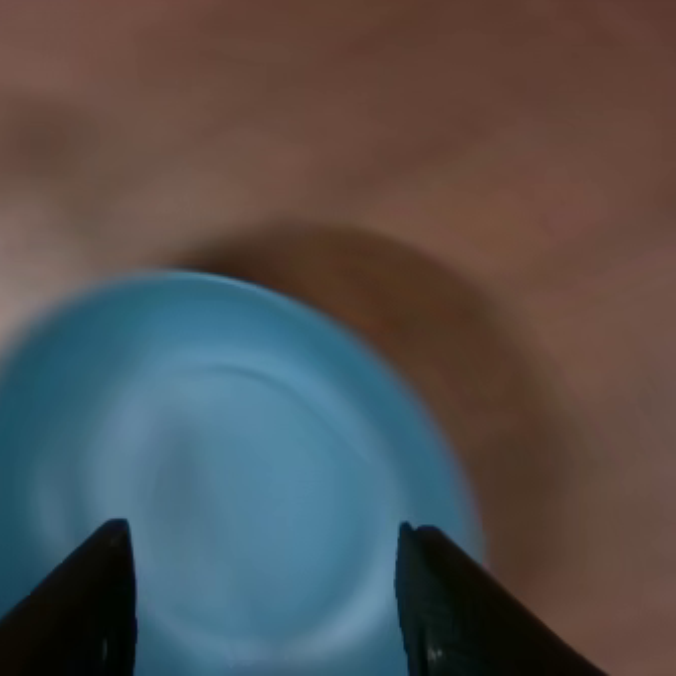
Would you say the blue bowl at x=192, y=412 is less than 10 inches from the gripper's fingertips?
yes
